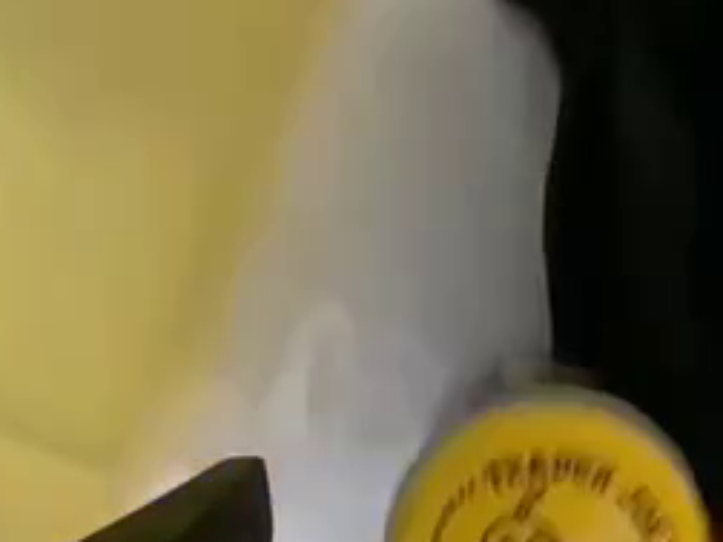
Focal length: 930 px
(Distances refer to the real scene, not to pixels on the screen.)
The spot at pixel <288, 127> and the spot at pixel <162, 291> are 0.054 m apart.
When the spot at pixel <626, 184> and the spot at pixel <96, 425> are compared by distance to the camera, the closer is the spot at pixel <626, 184>.
The camera is separated from the spot at pixel <162, 291> by 0.252 m.
